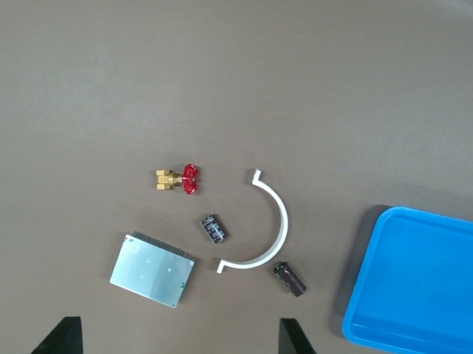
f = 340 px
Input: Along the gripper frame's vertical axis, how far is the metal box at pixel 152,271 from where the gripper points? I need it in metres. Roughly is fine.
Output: down 0.09
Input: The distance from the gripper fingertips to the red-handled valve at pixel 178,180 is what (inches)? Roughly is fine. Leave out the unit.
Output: 17
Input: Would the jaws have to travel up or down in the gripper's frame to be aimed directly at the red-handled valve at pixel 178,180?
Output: up
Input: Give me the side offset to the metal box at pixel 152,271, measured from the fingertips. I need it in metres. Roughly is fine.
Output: left 0.08
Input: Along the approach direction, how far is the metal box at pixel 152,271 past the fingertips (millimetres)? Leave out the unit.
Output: 429
